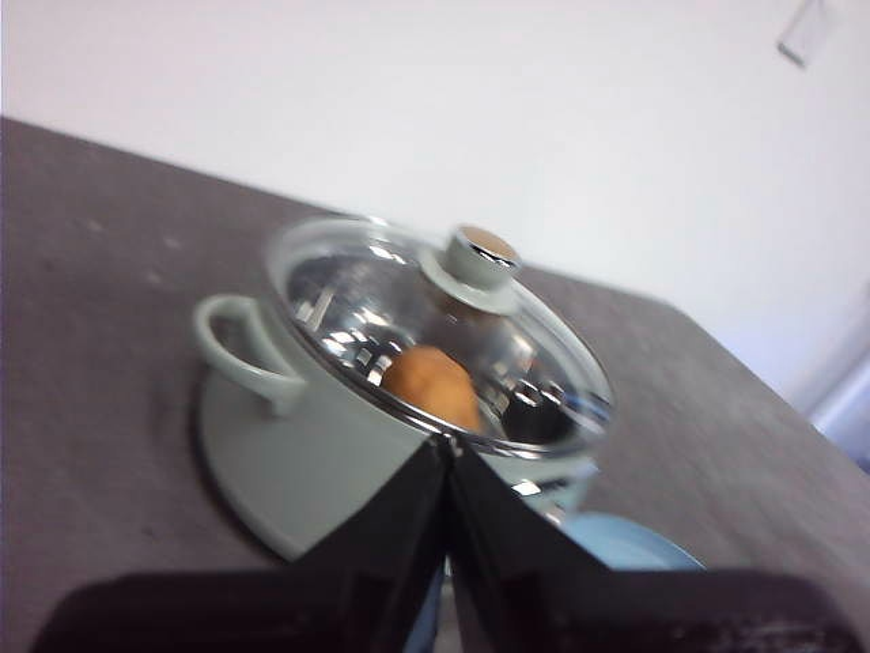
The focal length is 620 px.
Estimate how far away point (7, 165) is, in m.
0.572
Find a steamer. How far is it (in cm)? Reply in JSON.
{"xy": [341, 437], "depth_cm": 29.4}
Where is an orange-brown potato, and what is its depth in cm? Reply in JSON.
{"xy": [432, 387], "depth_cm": 37.4}
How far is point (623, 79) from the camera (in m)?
0.907
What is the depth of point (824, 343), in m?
1.564
